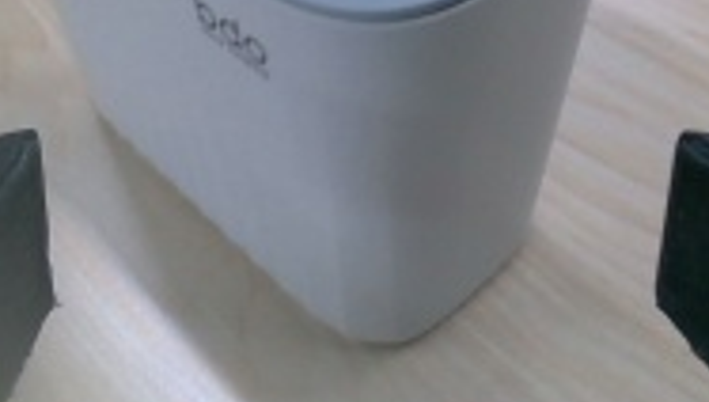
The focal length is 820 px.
the surface at (331, 301) camera range: 19.7 cm
true distance the surface at (240, 100) to the surface at (407, 20): 4.9 cm
sensor-to-surface at (195, 225) distance: 23.4 cm
measured depth of the surface at (627, 362): 20.9 cm
dist the surface at (627, 362) to the surface at (195, 225): 11.9 cm
sensor-to-surface at (240, 100) distance: 16.0 cm
